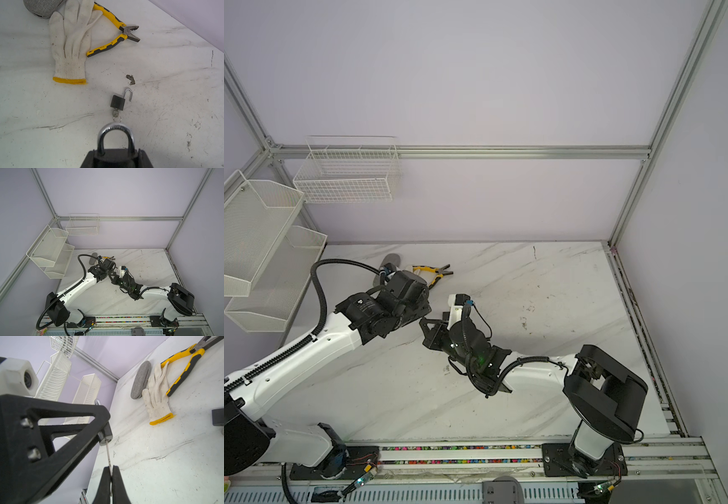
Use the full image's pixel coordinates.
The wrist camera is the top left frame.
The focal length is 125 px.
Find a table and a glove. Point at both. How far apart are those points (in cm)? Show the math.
Table: at (192, 113), depth: about 40.0 cm
Glove: at (70, 40), depth: about 28.2 cm
Offset in the image plane: about 38.9 cm
Depth offset = 40.0 - 28.2 = 11.8 cm
Distance = sqrt(offset in the image plane^2 + depth offset^2) = sqrt(38.9^2 + 11.8^2) = 40.7 cm
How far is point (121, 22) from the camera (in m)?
0.34
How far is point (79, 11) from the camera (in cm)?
31.4
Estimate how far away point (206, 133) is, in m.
0.41
